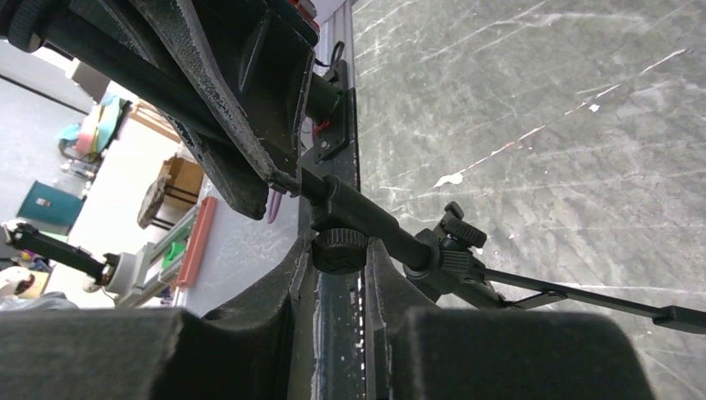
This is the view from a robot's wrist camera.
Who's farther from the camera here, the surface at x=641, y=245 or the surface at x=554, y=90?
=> The surface at x=554, y=90
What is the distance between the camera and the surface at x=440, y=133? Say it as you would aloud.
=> Forty centimetres
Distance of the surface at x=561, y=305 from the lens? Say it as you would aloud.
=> Twenty-five centimetres
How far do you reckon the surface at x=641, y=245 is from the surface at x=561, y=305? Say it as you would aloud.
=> Six centimetres
